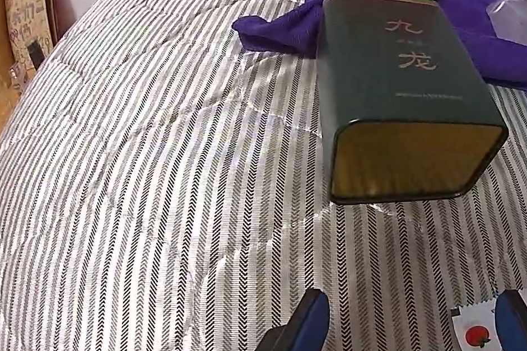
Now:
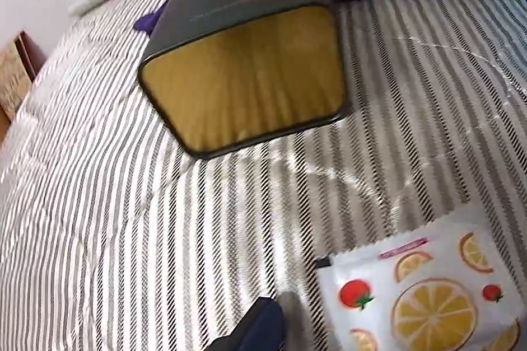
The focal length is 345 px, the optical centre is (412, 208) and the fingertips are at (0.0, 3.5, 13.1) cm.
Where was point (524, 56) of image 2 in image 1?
out of view
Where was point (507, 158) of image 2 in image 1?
out of view
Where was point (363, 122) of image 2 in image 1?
[474, 203]
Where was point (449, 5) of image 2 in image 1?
[522, 104]
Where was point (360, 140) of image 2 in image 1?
[473, 218]
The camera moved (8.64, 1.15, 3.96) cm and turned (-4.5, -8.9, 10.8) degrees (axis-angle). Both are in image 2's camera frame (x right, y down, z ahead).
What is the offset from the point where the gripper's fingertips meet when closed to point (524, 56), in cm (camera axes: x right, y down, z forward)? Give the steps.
In image 1: out of view, so can't triangulate
Estimated depth ≈ 18.3 cm
Right of the camera ≈ 6.6 cm
Down from the camera ≈ -9.0 cm
Offset = (right, down, depth) - fingertips = (6.6, -9.0, 18.3) - (0.0, 3.5, 13.1) = (6.6, -12.5, 5.2) cm
Between the fingers? no
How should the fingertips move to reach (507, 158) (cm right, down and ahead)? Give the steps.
In image 1: out of view, so can't triangulate
Estimated depth ≈ 14.8 cm
Right of the camera = (x - centre x) * depth / focal length = (507 - 412) * 14.8 / 345 = 4.1 cm
Down from the camera = (y - centre y) * depth / focal length = (158 - 208) * 14.8 / 345 = -2.1 cm
Offset = (right, down, depth) - fingertips = (4.1, -2.1, 14.8) - (0.0, 3.5, 13.1) = (4.1, -5.6, 1.7) cm
Between the fingers? no
